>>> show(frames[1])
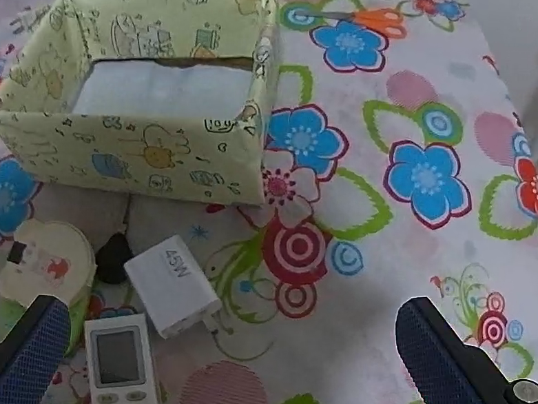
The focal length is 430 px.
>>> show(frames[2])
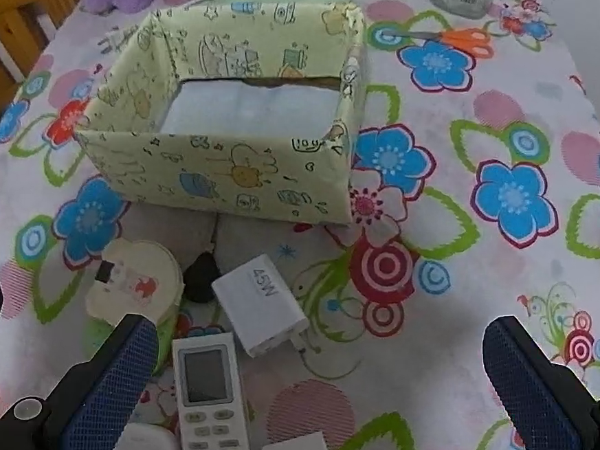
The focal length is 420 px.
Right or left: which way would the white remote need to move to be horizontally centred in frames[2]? right
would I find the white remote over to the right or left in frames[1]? left
